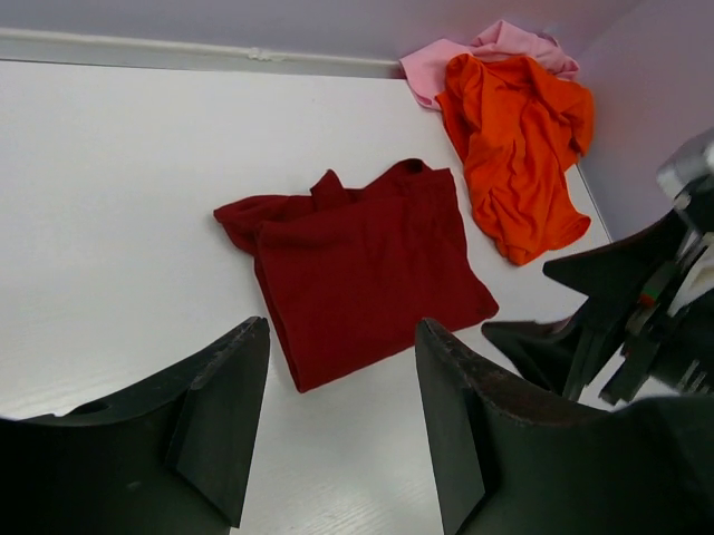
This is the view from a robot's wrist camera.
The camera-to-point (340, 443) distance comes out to 16.2 inches.
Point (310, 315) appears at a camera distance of 16.1 inches.
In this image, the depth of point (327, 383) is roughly 16.6 inches.
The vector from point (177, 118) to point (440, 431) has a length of 17.2 inches.
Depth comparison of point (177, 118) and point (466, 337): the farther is point (466, 337).
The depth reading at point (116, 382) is 13.6 inches.
